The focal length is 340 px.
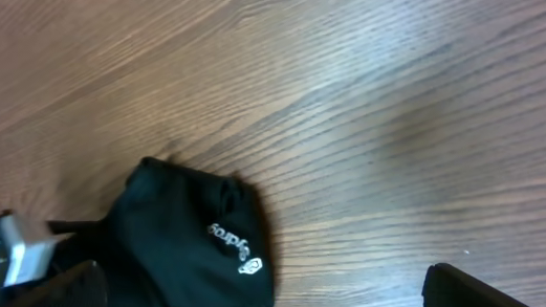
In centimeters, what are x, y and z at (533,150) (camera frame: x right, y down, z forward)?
(19.5, -0.2, 25.7)

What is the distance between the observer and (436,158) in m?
0.280

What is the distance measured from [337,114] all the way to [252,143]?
86mm

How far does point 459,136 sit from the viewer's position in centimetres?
27.1

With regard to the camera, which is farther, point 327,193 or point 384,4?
point 327,193

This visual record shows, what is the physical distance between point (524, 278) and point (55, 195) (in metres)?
0.517

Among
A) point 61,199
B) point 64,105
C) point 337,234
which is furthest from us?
point 61,199

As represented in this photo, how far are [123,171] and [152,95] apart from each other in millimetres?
100

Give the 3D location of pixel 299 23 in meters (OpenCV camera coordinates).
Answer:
(0.022, -0.111, 0.292)

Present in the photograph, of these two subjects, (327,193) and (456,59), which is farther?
(327,193)

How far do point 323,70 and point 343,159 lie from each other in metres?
0.080

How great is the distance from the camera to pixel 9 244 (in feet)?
0.798

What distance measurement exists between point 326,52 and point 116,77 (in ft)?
0.749

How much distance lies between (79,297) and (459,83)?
27.8 cm

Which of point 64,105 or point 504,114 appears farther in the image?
point 64,105

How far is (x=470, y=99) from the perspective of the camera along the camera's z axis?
10.36 inches

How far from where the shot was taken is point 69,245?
0.335m

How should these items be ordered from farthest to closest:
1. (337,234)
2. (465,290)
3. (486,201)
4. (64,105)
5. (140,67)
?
(64,105), (140,67), (337,234), (486,201), (465,290)

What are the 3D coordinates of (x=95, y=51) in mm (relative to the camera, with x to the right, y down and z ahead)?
(-195, -112, 368)

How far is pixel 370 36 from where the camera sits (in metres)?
0.277

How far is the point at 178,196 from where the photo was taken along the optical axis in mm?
320

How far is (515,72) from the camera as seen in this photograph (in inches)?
9.87

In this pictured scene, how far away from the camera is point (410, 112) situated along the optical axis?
0.279m
